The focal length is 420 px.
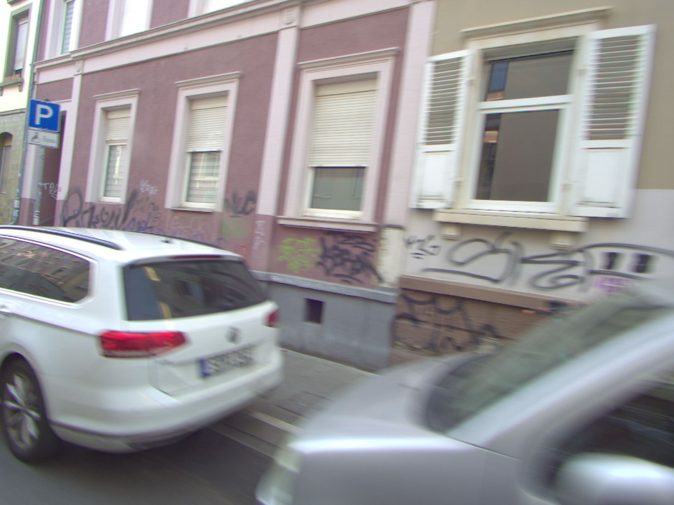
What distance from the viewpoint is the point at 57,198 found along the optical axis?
372 inches

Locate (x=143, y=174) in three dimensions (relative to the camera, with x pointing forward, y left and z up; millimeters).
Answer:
(7840, 3719, 1449)

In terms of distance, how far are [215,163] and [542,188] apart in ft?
26.3

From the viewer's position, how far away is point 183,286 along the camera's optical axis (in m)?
2.75

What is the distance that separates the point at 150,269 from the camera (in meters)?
2.66

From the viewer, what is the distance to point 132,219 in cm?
796

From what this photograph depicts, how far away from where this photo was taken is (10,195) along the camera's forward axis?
34.6 ft

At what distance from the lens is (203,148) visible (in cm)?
734

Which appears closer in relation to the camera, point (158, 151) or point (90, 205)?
point (158, 151)

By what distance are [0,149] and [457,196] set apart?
12759mm

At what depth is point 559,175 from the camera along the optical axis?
4710 mm

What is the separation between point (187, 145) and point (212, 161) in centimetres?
65

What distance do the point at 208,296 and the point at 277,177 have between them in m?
3.83

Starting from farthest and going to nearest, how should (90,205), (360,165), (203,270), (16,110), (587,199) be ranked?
(16,110)
(90,205)
(360,165)
(587,199)
(203,270)

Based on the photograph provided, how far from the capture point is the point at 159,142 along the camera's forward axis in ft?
25.4

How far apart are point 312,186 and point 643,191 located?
3.93 m

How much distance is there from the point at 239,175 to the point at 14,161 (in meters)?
8.04

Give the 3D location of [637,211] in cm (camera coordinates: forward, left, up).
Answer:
(420, -291, 38)

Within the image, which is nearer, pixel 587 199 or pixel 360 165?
pixel 587 199

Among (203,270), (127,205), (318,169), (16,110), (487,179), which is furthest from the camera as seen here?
(16,110)

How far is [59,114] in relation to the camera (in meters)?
6.25

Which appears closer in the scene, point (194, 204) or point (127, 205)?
point (194, 204)

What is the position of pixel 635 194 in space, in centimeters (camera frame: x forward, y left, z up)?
(422, -290, 54)
